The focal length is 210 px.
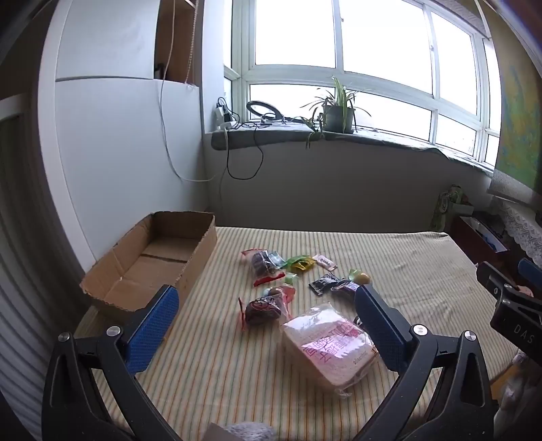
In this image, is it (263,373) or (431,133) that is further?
(431,133)

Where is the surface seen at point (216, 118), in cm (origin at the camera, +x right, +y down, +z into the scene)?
(-23.2, -48.6, 84.3)

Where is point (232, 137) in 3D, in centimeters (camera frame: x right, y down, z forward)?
(-13.4, -33.9, 75.3)

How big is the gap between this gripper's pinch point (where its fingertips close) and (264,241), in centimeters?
31.1

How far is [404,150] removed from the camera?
0.684m

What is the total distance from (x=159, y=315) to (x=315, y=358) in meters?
0.172

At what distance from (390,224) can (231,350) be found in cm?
90.1

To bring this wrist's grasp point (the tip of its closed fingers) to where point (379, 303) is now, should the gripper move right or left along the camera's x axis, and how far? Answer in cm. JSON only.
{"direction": "right", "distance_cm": 5.2}

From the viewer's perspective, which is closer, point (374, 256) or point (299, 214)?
point (374, 256)

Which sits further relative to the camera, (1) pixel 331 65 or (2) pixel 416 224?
(1) pixel 331 65

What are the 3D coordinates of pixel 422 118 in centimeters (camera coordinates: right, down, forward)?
(127.3, -87.3, 118.8)

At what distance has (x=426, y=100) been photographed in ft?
3.553

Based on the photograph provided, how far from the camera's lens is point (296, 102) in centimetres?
130.3

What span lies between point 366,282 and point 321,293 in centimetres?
8.0

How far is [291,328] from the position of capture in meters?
0.222

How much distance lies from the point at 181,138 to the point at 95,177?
375 mm

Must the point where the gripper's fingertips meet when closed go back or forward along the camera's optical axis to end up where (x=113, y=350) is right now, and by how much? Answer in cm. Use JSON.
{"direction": "back", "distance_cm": 8.2}

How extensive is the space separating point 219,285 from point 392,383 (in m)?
0.301

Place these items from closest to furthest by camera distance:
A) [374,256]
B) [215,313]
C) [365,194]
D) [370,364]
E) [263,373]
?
1. [370,364]
2. [263,373]
3. [215,313]
4. [374,256]
5. [365,194]

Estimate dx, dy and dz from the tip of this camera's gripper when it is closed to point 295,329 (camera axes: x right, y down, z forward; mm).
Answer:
(33, 86, 89)

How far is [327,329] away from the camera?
0.705 feet

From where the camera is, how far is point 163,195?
540 mm

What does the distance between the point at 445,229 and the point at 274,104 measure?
133.6 cm

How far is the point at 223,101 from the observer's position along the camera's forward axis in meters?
0.881

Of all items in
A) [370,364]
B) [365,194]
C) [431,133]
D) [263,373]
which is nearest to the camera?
[370,364]

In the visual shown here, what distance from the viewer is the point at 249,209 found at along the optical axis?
0.883m

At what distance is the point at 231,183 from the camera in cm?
83.5
